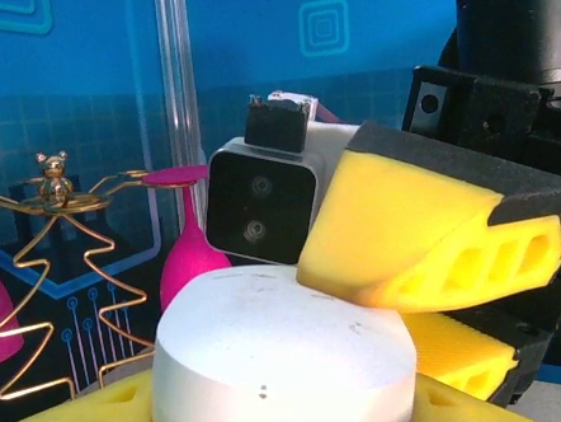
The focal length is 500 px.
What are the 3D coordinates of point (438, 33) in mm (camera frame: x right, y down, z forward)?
(209, -234, 660)

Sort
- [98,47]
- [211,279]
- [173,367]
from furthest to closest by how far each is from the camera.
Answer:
[98,47]
[211,279]
[173,367]

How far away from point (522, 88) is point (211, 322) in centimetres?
11.6

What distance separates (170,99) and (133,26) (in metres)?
0.125

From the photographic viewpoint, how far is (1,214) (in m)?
0.584

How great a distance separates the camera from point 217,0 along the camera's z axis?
79.0cm

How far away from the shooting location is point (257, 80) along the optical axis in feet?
2.585

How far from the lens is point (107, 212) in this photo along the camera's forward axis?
72.9cm

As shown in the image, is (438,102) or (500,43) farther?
(500,43)

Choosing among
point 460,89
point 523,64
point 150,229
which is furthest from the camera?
point 150,229

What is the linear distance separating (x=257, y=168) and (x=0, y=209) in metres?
0.515

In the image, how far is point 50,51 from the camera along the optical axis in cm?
63.7

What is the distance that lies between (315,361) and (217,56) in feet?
2.632

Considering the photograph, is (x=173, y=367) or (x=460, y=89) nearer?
(x=173, y=367)

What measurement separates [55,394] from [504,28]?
0.669m

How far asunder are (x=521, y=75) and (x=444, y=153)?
106mm

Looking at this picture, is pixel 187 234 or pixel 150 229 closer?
pixel 187 234

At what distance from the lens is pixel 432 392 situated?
77 millimetres

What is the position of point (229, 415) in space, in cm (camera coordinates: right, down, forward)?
(-0.6, 2.4, 5.8)

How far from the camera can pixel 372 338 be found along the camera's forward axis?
0.070m

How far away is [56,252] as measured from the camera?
0.650m

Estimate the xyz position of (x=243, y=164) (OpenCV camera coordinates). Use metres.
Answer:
(-0.014, -0.017, 0.185)

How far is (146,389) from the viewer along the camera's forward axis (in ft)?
0.255
